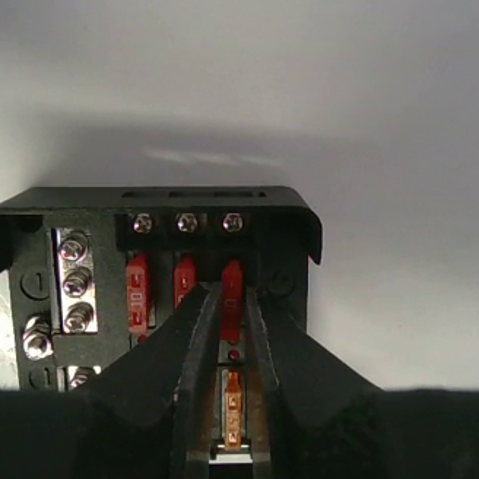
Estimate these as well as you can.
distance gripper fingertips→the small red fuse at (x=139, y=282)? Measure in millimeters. 21
